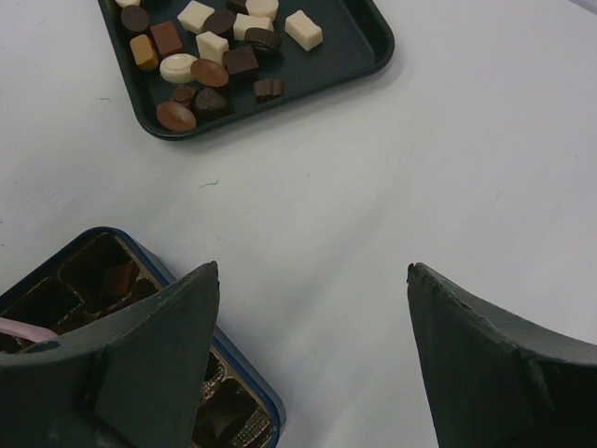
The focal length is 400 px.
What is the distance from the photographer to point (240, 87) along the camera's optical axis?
1.227 ft

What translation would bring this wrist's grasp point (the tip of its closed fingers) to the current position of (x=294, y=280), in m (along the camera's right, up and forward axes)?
(-0.008, -0.026, 0.164)

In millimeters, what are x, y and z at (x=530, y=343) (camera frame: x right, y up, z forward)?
(43, -22, 72)

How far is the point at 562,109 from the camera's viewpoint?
0.362 metres

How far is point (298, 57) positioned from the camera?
387 millimetres

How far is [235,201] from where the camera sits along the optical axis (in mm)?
339

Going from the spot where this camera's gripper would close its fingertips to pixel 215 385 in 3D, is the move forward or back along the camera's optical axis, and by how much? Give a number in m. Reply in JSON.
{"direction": "forward", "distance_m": 0.097}

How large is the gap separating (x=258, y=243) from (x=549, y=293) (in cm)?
23.1

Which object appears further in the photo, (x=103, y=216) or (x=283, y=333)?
(x=103, y=216)

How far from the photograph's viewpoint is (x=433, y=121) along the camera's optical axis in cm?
36.1

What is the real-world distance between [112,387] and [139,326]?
0.017m

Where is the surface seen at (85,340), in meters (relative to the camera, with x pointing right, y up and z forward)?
(-0.042, -0.023, 0.080)

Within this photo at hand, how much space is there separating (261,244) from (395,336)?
0.410ft

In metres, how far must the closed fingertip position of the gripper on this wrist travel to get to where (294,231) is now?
0.179

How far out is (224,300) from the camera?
310 millimetres

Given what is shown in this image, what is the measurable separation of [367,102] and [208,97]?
0.143 m

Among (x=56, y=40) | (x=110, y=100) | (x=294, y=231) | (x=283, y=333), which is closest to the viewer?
(x=283, y=333)

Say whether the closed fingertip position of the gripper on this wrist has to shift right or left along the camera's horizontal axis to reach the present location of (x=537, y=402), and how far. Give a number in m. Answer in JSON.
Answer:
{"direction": "right", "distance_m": 0.032}

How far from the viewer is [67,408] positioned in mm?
60

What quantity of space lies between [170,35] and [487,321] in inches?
15.36

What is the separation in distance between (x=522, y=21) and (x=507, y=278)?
0.897ft

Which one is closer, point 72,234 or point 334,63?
point 72,234

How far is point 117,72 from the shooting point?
15.32 inches

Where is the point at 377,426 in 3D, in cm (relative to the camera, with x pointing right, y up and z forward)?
(5.5, -14.0, 27.5)

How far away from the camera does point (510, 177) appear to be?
0.339 metres

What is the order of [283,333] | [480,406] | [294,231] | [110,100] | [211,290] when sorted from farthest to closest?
1. [110,100]
2. [294,231]
3. [283,333]
4. [211,290]
5. [480,406]

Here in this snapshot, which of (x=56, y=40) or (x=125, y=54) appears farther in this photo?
(x=56, y=40)
